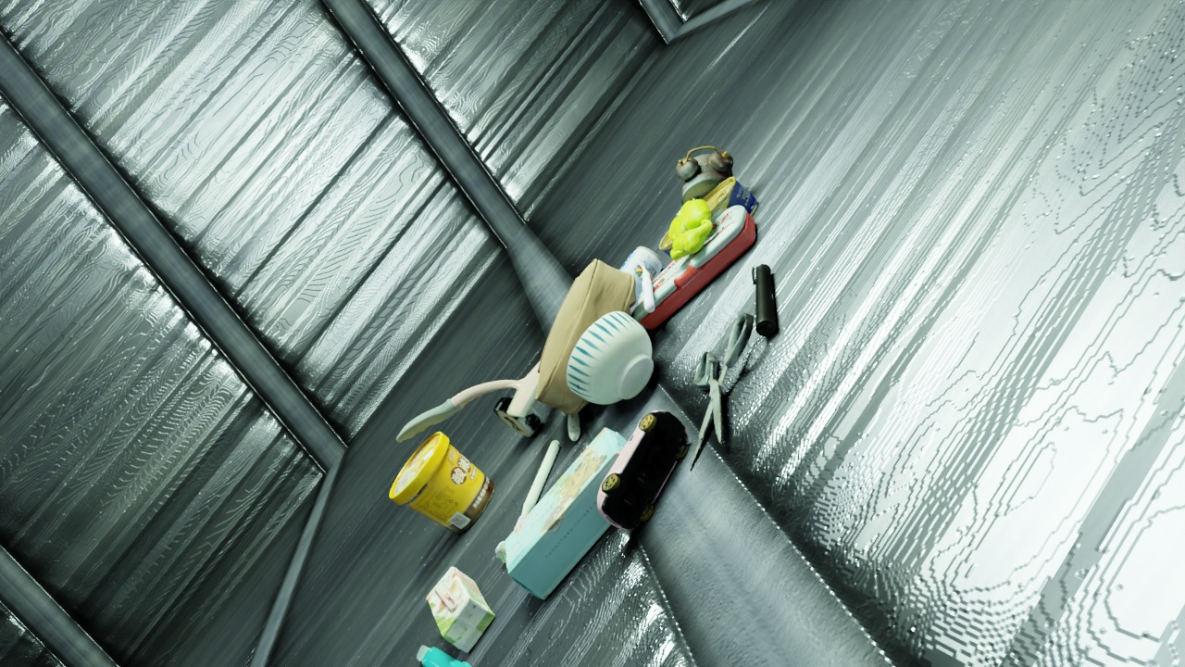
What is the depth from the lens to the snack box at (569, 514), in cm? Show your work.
Opposite edges: (626, 440), (508, 574)
Real size across the view ≈ 18.5 cm
Size in the image = √((626 − 508)² + (574 − 440)²) = 179 px
Focal length ≈ 850 px
Distance from the camera = focal length × real size ÷ size in the image = 850 × 18.5 ÷ 179 = 87.8 cm
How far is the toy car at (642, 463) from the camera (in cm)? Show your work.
Opposite edges: (674, 414), (611, 525)
Real size across the view ≈ 12.3 cm
Size in the image = √((674 − 611)² + (525 − 414)²) = 128 px
Distance from the camera = focal length × real size ÷ size in the image = 850 × 12.3 ÷ 128 = 81.7 cm
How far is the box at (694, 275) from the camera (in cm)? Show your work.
Opposite edges: (640, 322), (750, 215)
Real size across the view ≈ 20.4 cm
Size in the image = √((750 − 640)² + (322 − 215)²) = 153 px
Distance from the camera = focal length × real size ÷ size in the image = 850 × 20.4 ÷ 153 = 113.3 cm
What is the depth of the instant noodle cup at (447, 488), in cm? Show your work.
Opposite edges: (408, 458), (479, 517)
Real size across the view ≈ 13.5 cm
Size in the image = √((479 − 408)² + (517 − 458)²) = 92 px
Distance from the camera = focal length × real size ÷ size in the image = 850 × 13.5 ÷ 92 = 124.7 cm
